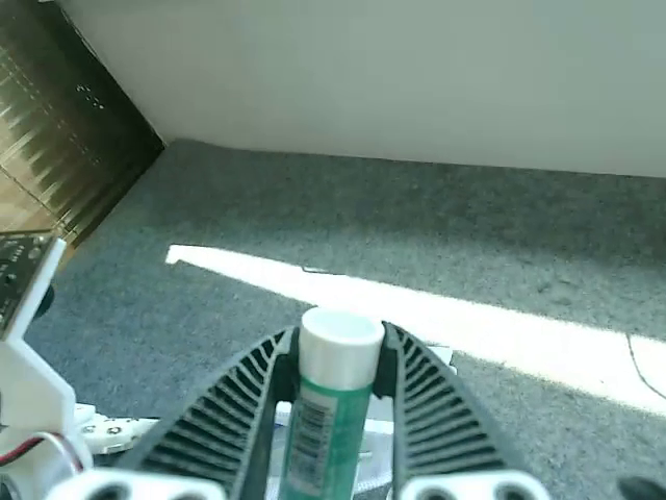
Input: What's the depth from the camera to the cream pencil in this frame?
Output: cream pencil not visible
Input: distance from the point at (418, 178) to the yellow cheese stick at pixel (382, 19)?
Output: no yellow cheese stick visible
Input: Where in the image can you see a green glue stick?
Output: (317, 416)
